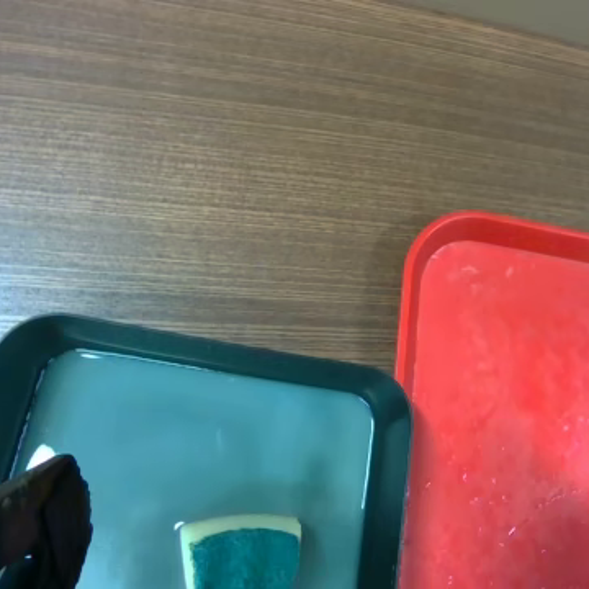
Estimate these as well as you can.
1. How far does the TCP still need to travel forward to reach the level of the sponge? In cm, please. Round it.
Still 9 cm.
2. Need the vertical delta between the gripper's pointing axis and the sponge in end-effector coordinates. In cm, please. Round it.
Moving 13 cm down aligns it.
3. what sideways move puts the gripper in line with the tray located at (211,427)? In cm, please. Round it.
Something like 7 cm to the left.
4. Relative to where the hand is now, is the sponge left or right?
Left, no doubt.
5. In the approach direction, what's the distance between the fingertips and the tray located at (211,427)? In cm, please. Round it.
That'd be 14 cm.
